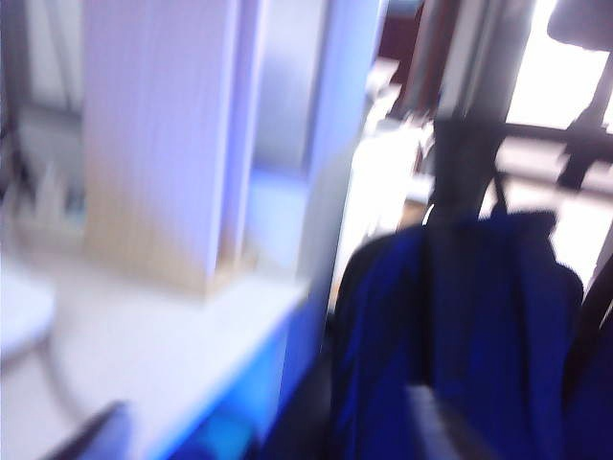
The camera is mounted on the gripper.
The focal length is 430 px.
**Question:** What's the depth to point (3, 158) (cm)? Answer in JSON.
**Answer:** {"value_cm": 67.0}

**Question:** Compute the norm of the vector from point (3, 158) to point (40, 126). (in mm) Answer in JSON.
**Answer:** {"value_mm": 119}

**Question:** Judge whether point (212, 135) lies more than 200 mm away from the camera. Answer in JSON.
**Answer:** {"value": true}

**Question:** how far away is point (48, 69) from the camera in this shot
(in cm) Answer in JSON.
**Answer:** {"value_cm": 73.7}

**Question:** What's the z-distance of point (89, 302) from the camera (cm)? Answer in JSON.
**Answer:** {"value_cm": 48.1}

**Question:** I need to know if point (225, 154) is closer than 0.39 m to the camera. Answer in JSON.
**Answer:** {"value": false}

